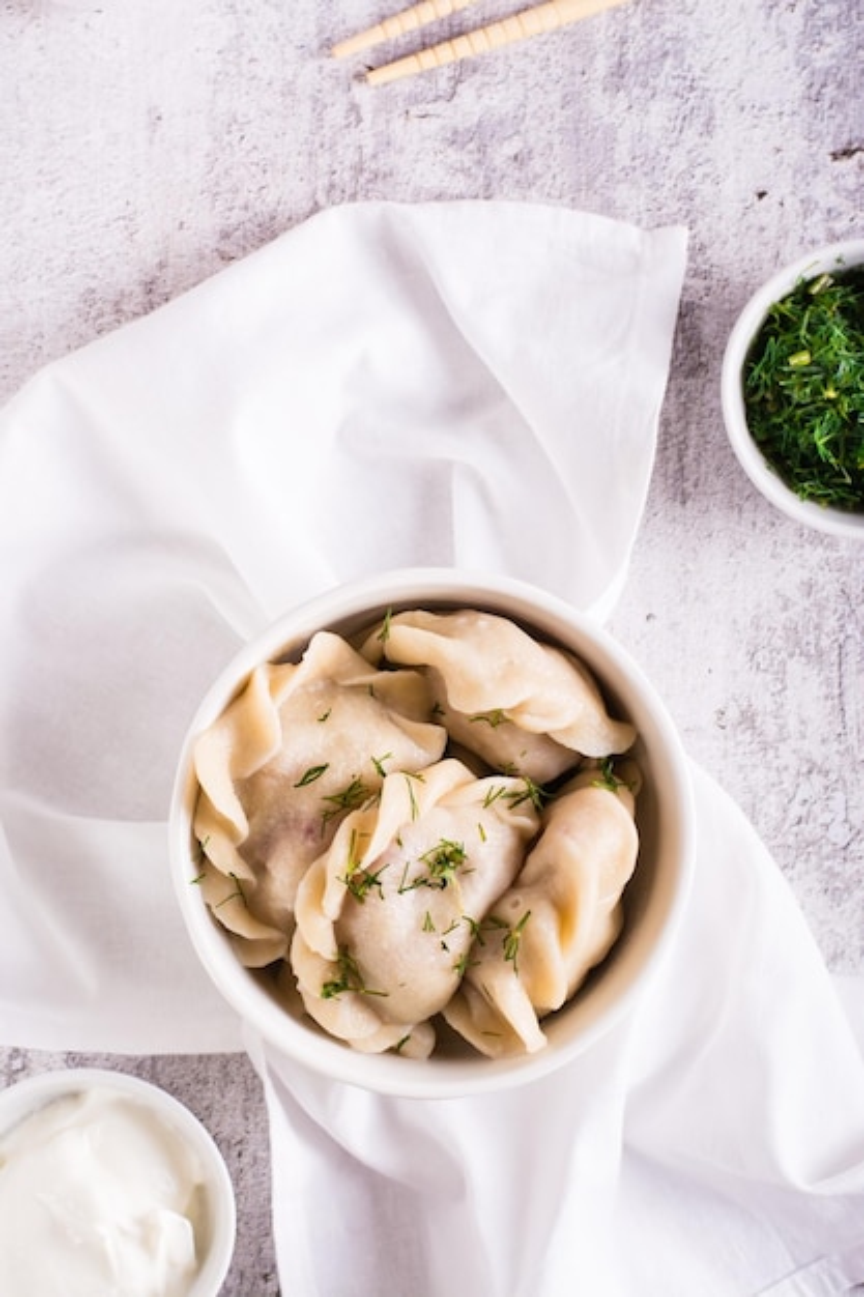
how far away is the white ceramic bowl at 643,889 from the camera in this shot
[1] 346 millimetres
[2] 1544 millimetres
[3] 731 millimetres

3

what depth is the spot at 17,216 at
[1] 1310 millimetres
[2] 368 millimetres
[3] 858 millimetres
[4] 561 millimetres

3

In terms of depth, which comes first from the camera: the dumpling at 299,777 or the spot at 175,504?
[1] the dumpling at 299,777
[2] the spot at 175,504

1

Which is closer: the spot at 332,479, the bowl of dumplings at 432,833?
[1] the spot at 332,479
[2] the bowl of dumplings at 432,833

2

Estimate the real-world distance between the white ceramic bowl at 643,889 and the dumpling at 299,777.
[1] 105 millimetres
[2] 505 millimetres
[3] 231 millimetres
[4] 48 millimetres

1

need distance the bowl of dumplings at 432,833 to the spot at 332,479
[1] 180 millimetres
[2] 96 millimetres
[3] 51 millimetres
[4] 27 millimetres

1

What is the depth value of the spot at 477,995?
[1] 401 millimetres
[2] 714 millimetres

2

